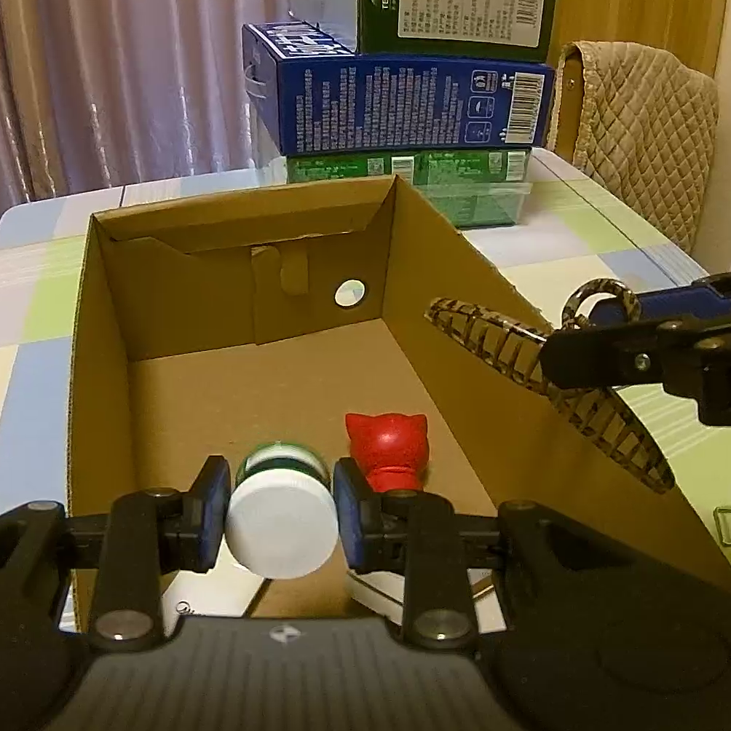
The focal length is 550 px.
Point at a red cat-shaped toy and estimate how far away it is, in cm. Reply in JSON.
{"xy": [389, 451], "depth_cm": 30.0}
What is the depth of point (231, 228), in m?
0.353
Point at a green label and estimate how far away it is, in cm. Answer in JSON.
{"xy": [281, 534], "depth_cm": 13.0}
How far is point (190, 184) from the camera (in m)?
0.642
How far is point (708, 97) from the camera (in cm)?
69.5
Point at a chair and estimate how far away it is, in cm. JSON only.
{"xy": [640, 130], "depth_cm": 70.0}
